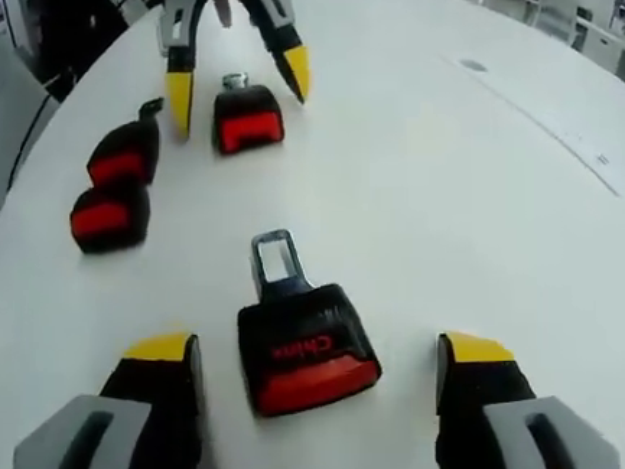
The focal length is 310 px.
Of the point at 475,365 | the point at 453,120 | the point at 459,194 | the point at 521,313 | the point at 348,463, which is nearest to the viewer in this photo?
the point at 475,365

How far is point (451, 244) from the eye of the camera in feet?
0.577

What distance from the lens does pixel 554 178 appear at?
20.7 centimetres

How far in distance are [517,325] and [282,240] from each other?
0.147 meters

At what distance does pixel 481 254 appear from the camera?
0.169 m

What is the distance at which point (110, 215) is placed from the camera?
163mm

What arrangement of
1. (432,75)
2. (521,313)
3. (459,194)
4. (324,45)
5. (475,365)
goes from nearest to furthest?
(475,365) < (521,313) < (459,194) < (432,75) < (324,45)

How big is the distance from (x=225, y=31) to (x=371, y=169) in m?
0.554

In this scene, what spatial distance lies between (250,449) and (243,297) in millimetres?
82

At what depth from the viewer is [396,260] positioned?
172 mm

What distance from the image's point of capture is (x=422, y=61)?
1.192 feet

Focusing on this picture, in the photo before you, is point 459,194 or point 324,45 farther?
point 324,45

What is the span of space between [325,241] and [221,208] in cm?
7.7

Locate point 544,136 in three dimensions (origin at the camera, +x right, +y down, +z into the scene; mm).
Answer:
(252, -98, 246)

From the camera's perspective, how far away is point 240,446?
11.3cm

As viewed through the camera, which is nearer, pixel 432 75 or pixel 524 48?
pixel 432 75

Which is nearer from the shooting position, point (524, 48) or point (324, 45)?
point (324, 45)

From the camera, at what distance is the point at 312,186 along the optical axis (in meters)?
0.213

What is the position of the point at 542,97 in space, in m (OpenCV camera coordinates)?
(0.327, -0.183, 0.307)

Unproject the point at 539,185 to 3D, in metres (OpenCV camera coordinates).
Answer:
(0.191, -0.036, 0.202)

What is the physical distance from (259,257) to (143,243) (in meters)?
0.088

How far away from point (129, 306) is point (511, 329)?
8.70 inches

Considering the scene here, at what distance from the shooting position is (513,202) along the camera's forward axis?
0.633 ft
